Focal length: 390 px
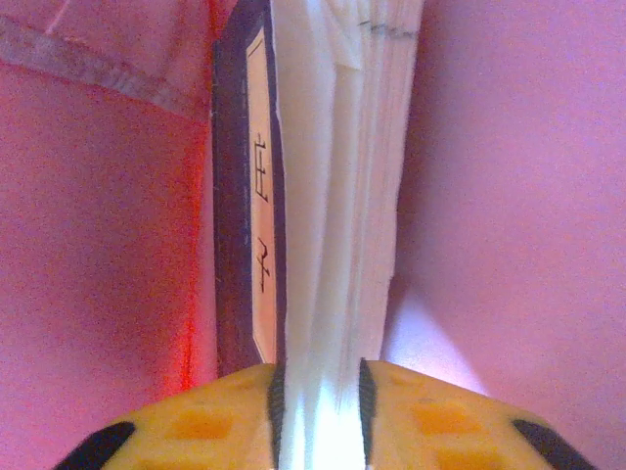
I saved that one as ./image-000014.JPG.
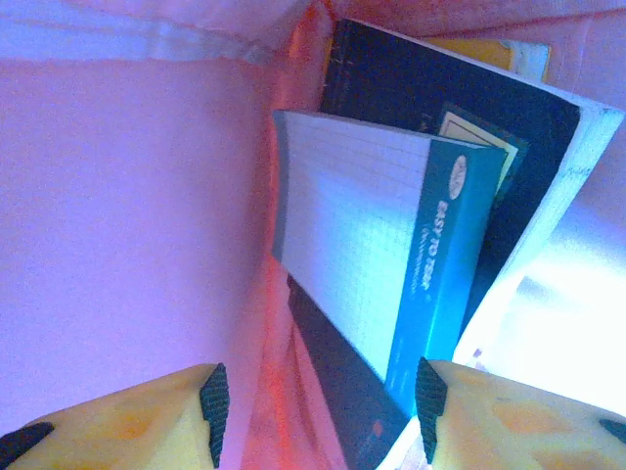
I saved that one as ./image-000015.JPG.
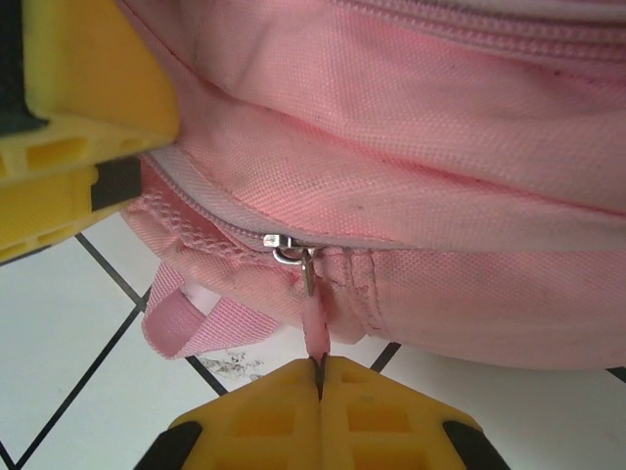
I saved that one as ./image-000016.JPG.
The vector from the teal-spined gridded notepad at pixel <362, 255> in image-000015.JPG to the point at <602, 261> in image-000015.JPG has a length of 3.2in.
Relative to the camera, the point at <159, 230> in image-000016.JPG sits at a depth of 4.7in.
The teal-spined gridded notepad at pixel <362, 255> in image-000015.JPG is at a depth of 6.1in.
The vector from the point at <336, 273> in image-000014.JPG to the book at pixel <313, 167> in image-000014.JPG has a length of 1.0in.
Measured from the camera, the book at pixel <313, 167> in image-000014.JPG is 3.4in away.
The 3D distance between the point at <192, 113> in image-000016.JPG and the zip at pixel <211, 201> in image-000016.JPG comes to 1.0in.
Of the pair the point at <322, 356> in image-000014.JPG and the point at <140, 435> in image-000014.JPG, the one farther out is the point at <322, 356> in image-000014.JPG.
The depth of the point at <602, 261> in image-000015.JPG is 5.0in.
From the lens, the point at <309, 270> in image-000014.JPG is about 3.6in away.
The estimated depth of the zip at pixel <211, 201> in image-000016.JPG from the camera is 3.9in.
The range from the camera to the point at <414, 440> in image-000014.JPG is 2.4in.
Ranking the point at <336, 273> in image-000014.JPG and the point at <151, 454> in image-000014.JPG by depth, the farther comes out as the point at <336, 273> in image-000014.JPG.
